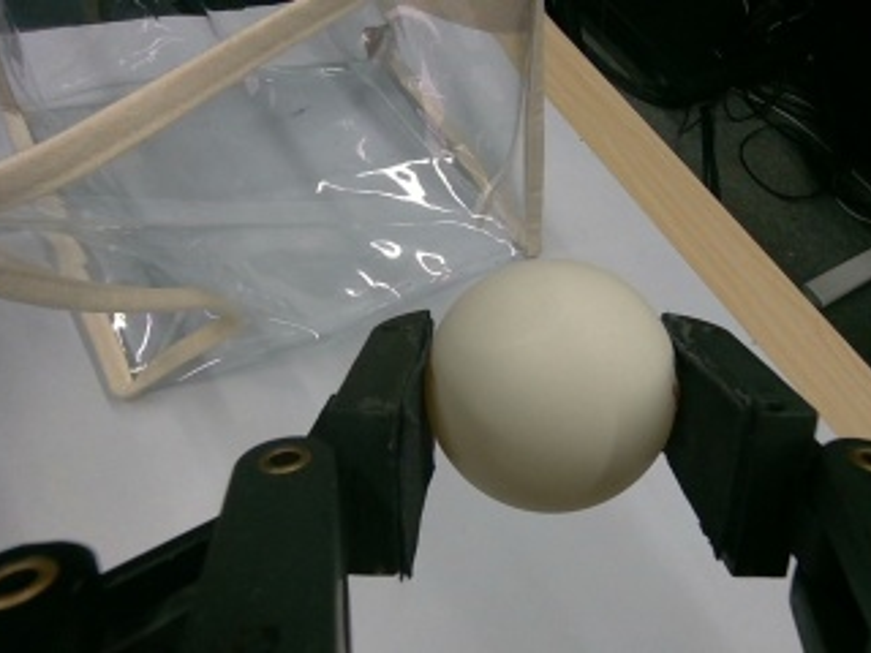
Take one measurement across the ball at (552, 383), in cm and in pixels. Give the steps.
True size: about 3.7 cm
Edges: (552, 262), (552, 510)
Size in pixels = 510 - 262 = 248 px
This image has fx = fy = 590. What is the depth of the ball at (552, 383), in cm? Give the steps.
Depth = focal length * true size / size in pixels = 590 * 3.7 / 248 = 8.8 cm
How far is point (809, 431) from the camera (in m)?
0.07
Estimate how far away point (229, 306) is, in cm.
25.3
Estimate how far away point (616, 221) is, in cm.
42.0
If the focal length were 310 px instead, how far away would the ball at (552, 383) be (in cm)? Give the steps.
Depth = focal length * true size / size in pixels = 310 * 3.7 / 248 = 4.6 cm
